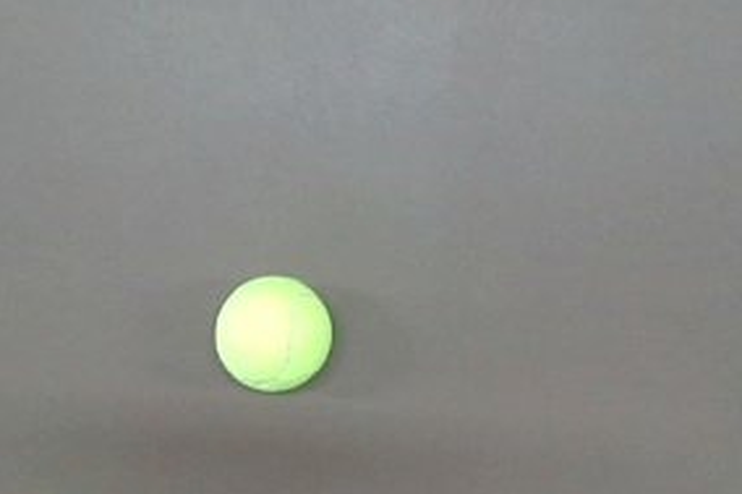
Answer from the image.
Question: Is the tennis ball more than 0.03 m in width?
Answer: Yes.

